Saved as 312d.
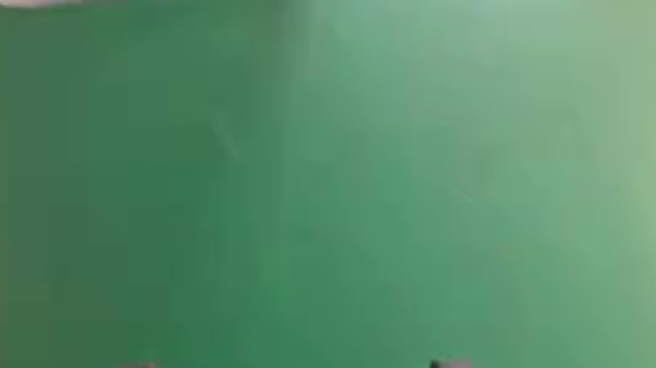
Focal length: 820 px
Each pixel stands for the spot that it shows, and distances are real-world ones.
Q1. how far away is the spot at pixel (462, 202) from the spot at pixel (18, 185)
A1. 5.1 inches.

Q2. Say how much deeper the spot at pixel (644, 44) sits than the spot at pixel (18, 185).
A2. 3.8 inches.

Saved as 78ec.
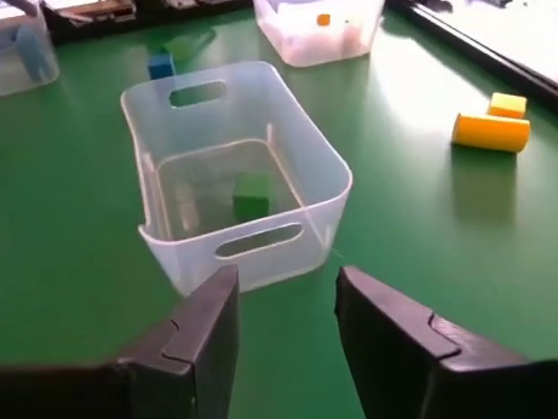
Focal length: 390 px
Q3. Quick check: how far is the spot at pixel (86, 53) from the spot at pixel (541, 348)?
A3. 25.4 inches.

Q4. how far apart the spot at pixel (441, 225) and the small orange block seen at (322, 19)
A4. 11.8 inches.

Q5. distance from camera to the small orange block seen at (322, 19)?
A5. 19.2 inches.

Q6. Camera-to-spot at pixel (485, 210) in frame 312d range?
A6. 10.2 inches.

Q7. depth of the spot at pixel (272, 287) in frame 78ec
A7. 11.6 inches.

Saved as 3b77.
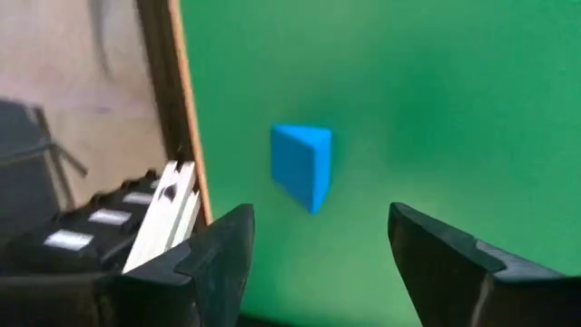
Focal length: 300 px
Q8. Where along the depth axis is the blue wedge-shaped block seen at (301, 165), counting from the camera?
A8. 5.0 inches.

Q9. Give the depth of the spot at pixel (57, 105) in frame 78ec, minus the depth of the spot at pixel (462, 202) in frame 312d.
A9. 8.9 inches.

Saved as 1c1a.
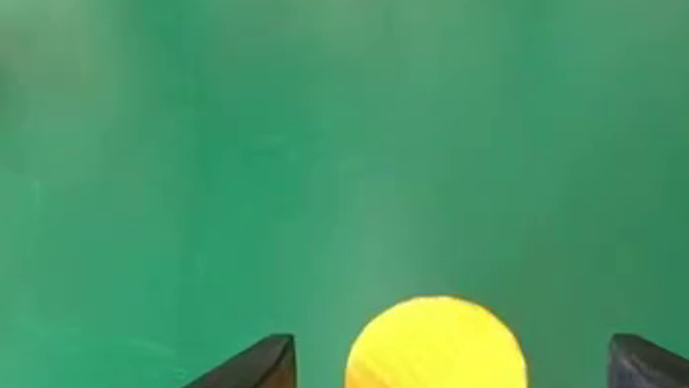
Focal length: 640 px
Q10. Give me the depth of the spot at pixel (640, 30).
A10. 8.4 inches.

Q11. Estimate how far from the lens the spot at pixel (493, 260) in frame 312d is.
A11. 10.0 inches.

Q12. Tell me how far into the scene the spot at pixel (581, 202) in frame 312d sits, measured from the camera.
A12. 10.7 inches.

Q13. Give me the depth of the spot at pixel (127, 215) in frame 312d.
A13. 8.5 inches.

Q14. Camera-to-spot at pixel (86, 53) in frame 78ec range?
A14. 22.8 inches.

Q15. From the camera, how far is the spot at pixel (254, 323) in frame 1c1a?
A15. 6.7 inches.

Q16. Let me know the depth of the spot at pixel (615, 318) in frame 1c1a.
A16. 6.2 inches.

